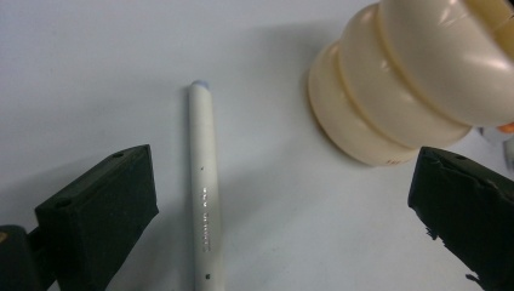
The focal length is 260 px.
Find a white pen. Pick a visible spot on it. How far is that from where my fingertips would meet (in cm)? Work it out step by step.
Where the fingertips would meet: at (279, 163), depth ≈ 11.4 cm
White pen: at (204, 194), depth ≈ 12.6 cm
Ahead = object depth - fingertip depth = 12.6 - 11.4 = 1.2 cm
Right of the fingertips ≈ -3.5 cm
Down from the fingertips ≈ 1.6 cm
Straight-line distance = sqrt(ahead^2 + right^2 + down^2) = sqrt(1.2^2 + (-3.5)^2 + 1.6^2) = 4.0 cm
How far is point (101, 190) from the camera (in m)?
0.06
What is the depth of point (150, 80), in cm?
14.4
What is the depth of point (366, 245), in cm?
16.6
